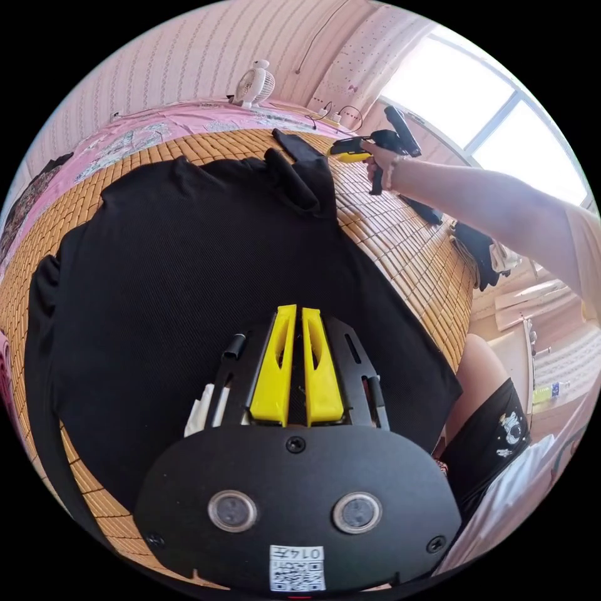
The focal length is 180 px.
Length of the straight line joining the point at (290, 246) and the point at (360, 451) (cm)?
approximately 20.2cm
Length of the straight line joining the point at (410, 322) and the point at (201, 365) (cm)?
approximately 25.7cm
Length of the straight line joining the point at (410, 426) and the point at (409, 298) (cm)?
approximately 18.8cm
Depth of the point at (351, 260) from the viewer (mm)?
approximately 224mm
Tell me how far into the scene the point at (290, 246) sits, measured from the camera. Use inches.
approximately 8.0in
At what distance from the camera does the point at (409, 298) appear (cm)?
approximately 25.2cm
